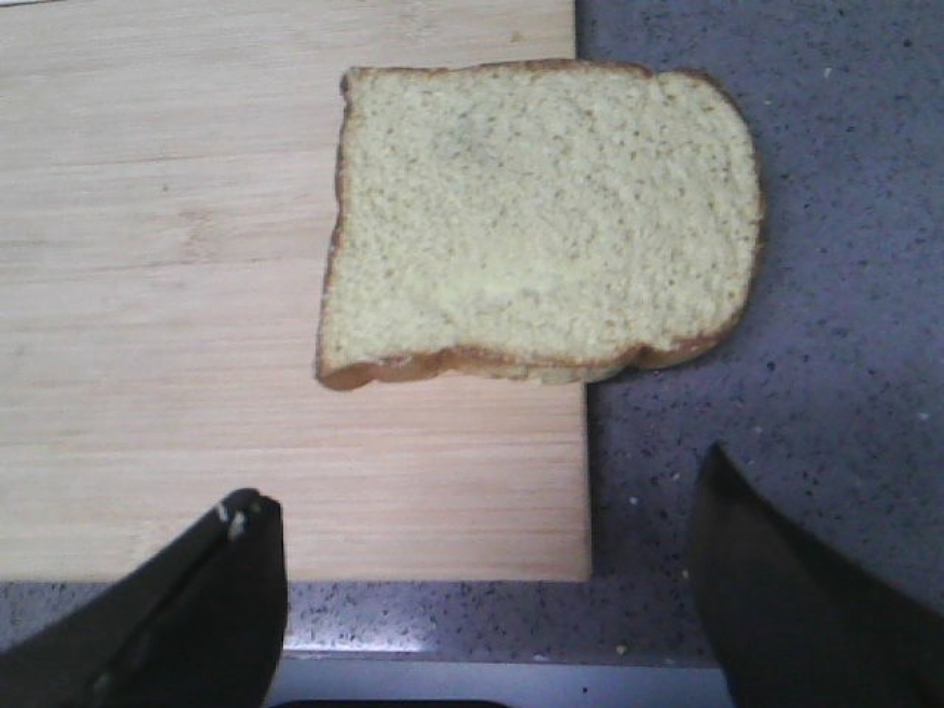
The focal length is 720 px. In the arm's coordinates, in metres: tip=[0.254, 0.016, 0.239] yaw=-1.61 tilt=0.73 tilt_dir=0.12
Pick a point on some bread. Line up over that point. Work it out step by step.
Bread: at (549, 220)
Where the gripper would land: (538, 570)
Error right in the image: about 0.010 m
Error up in the image: about 0.107 m
Image right, in the arm's axes = (cos(yaw), sin(yaw)) = (cos(-1.61), sin(-1.61)) = (-0.039, -0.999)
Image up, in the arm's axes = (-sin(yaw), cos(yaw)) = (0.999, -0.039)
Move = error right * image right + error up * image up = 0.010 * (-0.039, -0.999) + 0.107 * (0.999, -0.039) = (0.107, -0.014) m
New position = tip + move = (0.254, 0.016) + (0.107, -0.014) = (0.361, 0.002) m
Distance to move = sqrt(0.107^2 + (-0.014)^2) = 0.108 m
Lined up before the move (within 0.02 m)? 0.108 >= 0.02, so no
